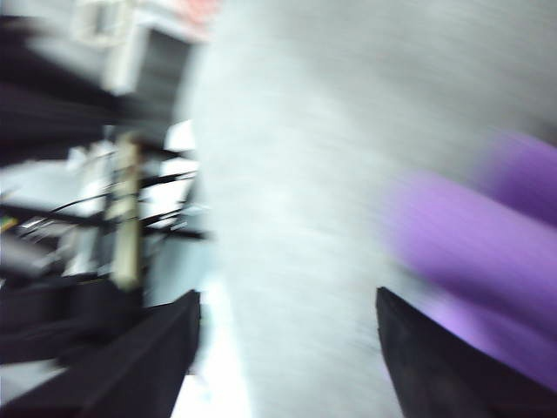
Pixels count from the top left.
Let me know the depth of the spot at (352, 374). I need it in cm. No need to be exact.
That's 21cm.
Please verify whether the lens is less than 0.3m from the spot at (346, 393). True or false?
true
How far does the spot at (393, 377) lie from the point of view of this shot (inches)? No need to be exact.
Roughly 4in.
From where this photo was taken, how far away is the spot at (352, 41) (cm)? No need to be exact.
26cm.
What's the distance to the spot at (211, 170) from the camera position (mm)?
The depth is 464mm.
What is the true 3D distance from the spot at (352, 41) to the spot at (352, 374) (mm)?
Close to 204mm.
